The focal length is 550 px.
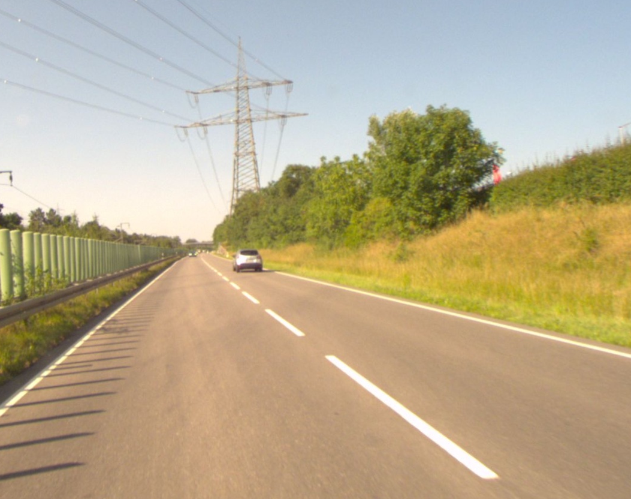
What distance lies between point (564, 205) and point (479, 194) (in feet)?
23.1

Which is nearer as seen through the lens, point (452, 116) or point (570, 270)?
point (570, 270)

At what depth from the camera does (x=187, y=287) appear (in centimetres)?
2275

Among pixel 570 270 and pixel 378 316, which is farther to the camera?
pixel 570 270

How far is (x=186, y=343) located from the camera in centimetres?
930

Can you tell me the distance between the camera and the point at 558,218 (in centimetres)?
2193

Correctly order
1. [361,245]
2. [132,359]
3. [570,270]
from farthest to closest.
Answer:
[361,245], [570,270], [132,359]

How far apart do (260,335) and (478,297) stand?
334 inches

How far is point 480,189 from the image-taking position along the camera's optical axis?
31670mm

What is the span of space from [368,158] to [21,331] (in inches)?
1752

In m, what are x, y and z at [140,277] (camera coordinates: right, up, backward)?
(-9.71, -1.52, -28.37)

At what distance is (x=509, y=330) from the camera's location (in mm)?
10932

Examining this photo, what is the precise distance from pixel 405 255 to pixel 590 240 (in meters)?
11.2

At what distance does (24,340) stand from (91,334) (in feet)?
4.91

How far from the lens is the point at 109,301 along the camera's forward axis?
51.8 ft

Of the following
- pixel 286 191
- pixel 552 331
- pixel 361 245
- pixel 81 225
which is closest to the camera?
pixel 552 331

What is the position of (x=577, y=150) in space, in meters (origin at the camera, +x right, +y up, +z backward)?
(9.49, 3.76, -23.90)

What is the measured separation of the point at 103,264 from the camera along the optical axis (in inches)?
714

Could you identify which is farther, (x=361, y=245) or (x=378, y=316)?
(x=361, y=245)

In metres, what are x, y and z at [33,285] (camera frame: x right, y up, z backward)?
(-5.26, -0.67, -9.23)

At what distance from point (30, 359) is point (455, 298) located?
1218cm

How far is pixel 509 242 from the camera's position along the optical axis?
2095cm

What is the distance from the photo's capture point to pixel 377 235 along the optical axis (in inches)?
1405
